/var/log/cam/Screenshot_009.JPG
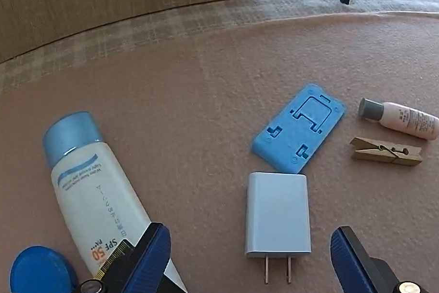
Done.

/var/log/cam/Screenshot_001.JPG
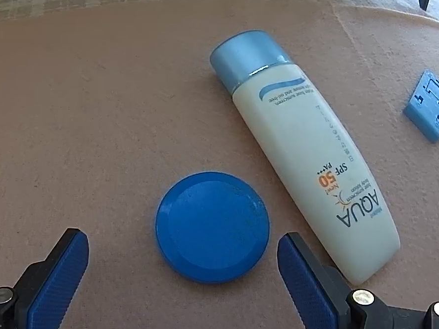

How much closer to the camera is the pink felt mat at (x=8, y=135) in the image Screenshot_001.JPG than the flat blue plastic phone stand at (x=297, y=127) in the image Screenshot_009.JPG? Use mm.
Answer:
49 millimetres
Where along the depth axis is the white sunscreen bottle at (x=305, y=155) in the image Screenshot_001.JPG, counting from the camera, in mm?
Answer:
about 132 millimetres
